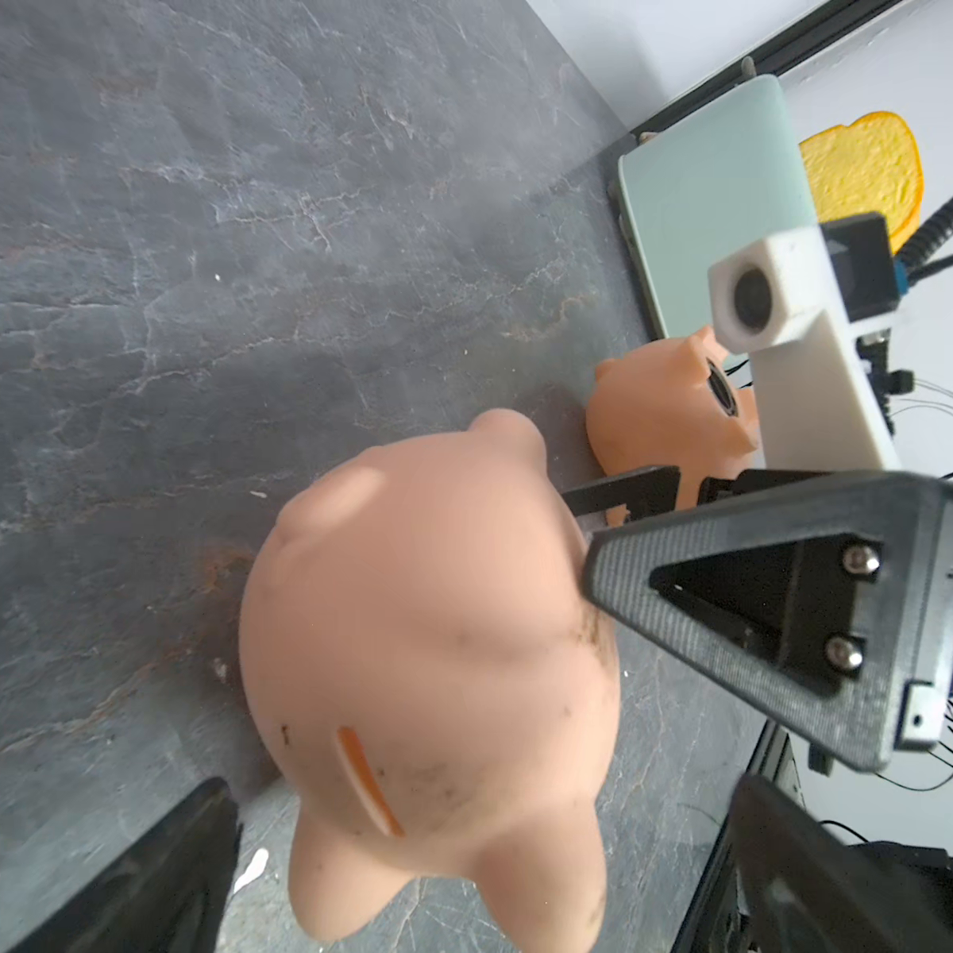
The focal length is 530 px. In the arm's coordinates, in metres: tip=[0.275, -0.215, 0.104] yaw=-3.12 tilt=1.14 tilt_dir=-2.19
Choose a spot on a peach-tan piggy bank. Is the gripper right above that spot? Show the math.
Peach-tan piggy bank: at (426, 646)
Going straight down, the gripper lands at: (383, 771)
Error right in the picture ≈ 0.001 m
Error up in the picture ≈ 0.023 m
Picture right, in the arm's axes = (cos(yaw), sin(yaw)) = (cos(-3.12), sin(-3.12)) = (-1.000, -0.022)
Picture up, in the arm's axes = (-sin(yaw), cos(yaw)) = (0.022, -1.000)
Move = error right · picture right + error up · picture up = 0.001 · (-1.000, -0.022) + 0.023 · (0.022, -1.000) = (0.000, -0.023) m
Target = tip + move = (0.275, -0.215) + (0.000, -0.023) = (0.275, -0.238) m
Distance to move = √(0.000² + (-0.023)²) = 0.023 m
Lined up (within 0.02 m)? 0.023 ≥ 0.02, so no
